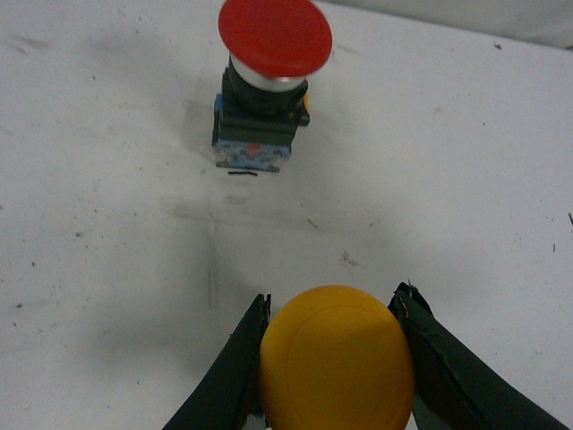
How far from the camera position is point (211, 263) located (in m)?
0.16

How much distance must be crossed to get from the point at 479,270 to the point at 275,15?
0.536 ft

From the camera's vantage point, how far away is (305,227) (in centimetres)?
17.8

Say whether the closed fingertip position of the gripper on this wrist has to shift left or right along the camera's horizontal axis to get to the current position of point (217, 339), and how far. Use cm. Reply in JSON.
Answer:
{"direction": "left", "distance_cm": 3.7}

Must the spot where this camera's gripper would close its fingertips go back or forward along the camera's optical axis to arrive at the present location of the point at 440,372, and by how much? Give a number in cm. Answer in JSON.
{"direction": "back", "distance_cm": 2.9}

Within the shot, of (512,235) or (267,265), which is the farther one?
(512,235)

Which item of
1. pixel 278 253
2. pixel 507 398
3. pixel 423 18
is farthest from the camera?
pixel 423 18

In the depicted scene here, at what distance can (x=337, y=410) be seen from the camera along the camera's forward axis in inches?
2.81

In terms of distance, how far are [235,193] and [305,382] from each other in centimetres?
11.7

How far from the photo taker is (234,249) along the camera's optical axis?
16.5 cm

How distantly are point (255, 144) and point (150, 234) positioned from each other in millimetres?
62

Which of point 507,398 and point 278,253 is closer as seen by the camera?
point 507,398

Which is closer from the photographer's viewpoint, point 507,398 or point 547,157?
point 507,398

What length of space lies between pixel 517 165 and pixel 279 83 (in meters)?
0.19

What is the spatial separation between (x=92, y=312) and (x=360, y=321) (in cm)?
11.5

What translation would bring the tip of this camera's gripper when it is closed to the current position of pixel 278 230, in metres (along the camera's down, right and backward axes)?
(-0.017, -0.012, -0.073)

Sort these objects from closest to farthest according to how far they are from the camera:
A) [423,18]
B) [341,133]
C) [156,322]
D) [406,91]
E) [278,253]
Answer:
1. [156,322]
2. [278,253]
3. [341,133]
4. [406,91]
5. [423,18]

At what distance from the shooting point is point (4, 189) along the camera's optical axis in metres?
0.15

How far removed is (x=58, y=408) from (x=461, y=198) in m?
0.22

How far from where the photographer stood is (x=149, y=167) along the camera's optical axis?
17.0cm

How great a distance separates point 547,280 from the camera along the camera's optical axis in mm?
202

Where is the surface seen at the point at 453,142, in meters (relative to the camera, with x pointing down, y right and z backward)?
(-0.048, 0.104, -0.222)

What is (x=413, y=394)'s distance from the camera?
0.251 ft

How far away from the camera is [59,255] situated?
147mm

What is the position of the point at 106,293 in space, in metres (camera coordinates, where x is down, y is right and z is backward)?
(0.031, -0.075, -0.146)

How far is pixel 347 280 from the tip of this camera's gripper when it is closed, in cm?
7.6

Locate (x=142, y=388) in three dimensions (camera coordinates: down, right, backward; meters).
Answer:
(0.066, -0.056, -0.138)
